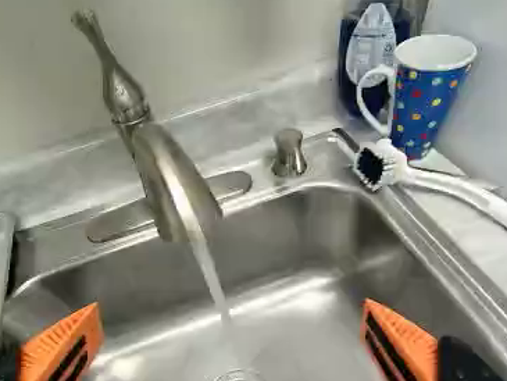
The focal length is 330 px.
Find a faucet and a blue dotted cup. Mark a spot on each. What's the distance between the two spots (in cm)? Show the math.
Faucet: at (172, 184), depth ≈ 24.2 cm
Blue dotted cup: at (428, 100), depth ≈ 40.2 cm
Gap in the image plane ≈ 31.1 cm
Depth gap = 40.2 − 24.2 = 16.0 cm
Total distance = √(gap in the image plane² + depth gap²) = √(31.1² + 16.0²) = 35.0 cm
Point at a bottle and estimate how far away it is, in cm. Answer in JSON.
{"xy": [372, 38], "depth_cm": 42.9}
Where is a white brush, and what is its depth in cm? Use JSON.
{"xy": [500, 212], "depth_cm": 38.5}
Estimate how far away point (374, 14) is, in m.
0.410
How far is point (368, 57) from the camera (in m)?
0.448
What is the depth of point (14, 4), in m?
0.361
